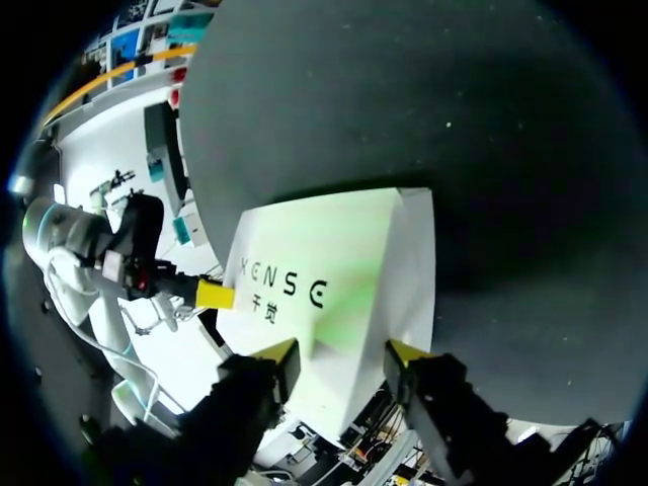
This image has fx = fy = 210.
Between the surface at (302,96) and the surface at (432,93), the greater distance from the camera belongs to the surface at (302,96).
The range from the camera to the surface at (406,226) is 10.9 centimetres.
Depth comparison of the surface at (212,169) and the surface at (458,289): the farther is the surface at (212,169).
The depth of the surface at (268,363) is 7.5 centimetres.
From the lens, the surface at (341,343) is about 10.6 centimetres away.
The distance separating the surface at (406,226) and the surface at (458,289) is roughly 6.9 centimetres.
